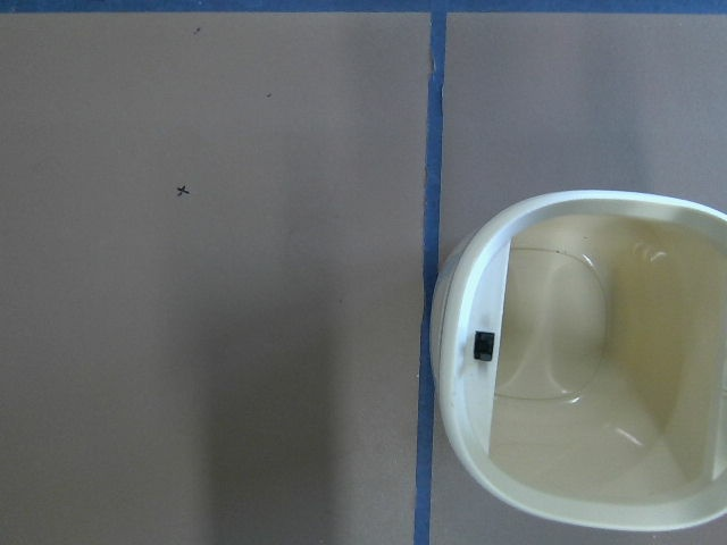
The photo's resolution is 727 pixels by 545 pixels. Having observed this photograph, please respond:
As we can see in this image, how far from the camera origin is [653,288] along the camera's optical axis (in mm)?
297

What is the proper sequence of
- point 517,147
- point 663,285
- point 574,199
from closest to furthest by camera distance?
point 574,199
point 663,285
point 517,147

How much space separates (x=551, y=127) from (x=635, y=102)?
0.182ft

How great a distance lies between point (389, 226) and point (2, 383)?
28.6 cm

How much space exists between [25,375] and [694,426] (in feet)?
1.33

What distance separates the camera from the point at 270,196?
0.35m

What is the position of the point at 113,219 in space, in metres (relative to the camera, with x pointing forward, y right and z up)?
(0.354, -0.170, 0.034)

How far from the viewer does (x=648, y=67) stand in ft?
1.10

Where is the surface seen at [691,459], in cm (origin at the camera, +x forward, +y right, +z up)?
(24.2, 15.1, -8.7)

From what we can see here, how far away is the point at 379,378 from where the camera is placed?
34.6 centimetres

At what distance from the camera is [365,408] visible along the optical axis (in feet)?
1.14

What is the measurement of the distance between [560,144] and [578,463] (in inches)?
7.64

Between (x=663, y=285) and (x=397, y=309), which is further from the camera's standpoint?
(x=397, y=309)

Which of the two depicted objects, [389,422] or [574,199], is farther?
[389,422]

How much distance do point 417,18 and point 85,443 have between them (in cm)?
36.1

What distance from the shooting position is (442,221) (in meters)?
0.34

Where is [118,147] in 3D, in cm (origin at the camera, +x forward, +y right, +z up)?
(35.3, -16.6, 8.3)

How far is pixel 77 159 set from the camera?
35.5 cm

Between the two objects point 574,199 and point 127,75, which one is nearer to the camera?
point 574,199

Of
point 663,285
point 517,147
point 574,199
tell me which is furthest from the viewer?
point 517,147

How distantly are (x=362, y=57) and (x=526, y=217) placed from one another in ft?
0.64

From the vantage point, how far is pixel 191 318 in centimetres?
35.2

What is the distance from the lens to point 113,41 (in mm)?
353
